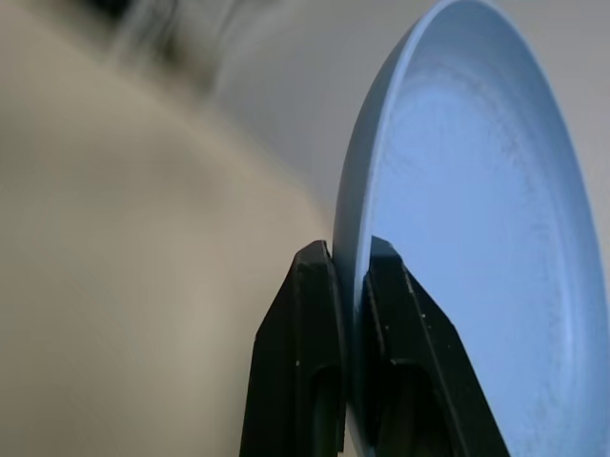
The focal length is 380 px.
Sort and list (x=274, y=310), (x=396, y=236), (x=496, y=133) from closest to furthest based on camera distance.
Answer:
(x=274, y=310) → (x=396, y=236) → (x=496, y=133)

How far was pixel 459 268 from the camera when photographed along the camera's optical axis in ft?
0.466

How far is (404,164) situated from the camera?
0.419 ft

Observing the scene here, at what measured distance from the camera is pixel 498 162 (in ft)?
0.571

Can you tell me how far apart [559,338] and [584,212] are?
0.073 m

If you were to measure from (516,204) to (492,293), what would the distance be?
0.177 feet

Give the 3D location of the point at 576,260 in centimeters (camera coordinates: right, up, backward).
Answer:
(15.3, -1.8, -20.6)

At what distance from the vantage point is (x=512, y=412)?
0.499 ft

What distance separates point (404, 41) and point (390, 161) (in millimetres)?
35

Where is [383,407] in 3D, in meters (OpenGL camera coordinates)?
(0.014, -0.031, -0.063)

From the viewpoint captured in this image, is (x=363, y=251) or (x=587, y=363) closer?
(x=363, y=251)

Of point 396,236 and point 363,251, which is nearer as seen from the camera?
point 363,251

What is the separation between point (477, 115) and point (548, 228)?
0.088 meters

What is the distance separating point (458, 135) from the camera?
0.494ft

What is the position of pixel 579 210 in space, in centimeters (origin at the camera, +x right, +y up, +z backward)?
(15.6, 1.0, -20.8)

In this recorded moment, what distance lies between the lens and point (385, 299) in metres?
0.068

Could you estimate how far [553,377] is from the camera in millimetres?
180

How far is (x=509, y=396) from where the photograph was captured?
0.506 feet

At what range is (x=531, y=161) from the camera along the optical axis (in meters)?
0.191

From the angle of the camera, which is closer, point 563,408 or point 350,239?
point 350,239

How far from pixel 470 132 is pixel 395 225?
0.066 m

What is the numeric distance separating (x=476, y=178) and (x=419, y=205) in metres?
0.044

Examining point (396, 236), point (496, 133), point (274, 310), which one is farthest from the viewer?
point (496, 133)
